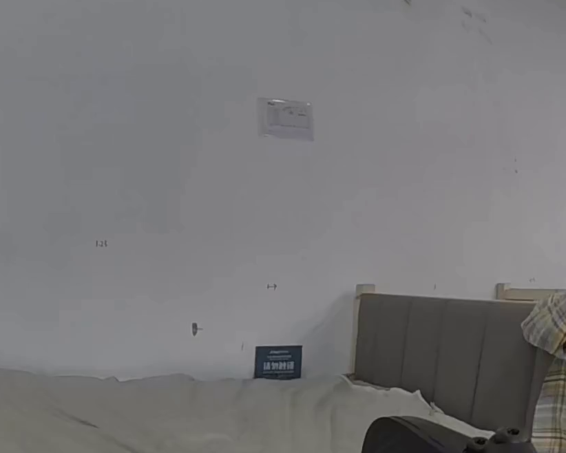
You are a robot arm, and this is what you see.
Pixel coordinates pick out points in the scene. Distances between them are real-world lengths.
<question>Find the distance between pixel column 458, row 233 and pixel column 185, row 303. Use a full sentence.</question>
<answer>A string stretched from pixel column 458, row 233 to pixel column 185, row 303 would measure 1.21 m.</answer>
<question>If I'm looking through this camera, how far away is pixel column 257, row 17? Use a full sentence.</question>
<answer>The camera is separated from pixel column 257, row 17 by 1.53 m.</answer>
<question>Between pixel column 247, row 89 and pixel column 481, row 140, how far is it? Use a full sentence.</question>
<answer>Taking depth into account, pixel column 481, row 140 and pixel column 247, row 89 are 1.18 m apart.</answer>
